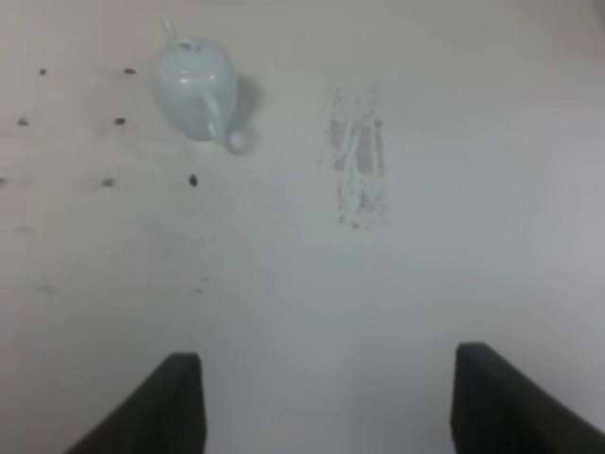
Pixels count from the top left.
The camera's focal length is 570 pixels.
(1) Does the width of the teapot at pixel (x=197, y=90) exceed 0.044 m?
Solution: Yep
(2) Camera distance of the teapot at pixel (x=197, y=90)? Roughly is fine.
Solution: Looks like 18 in.
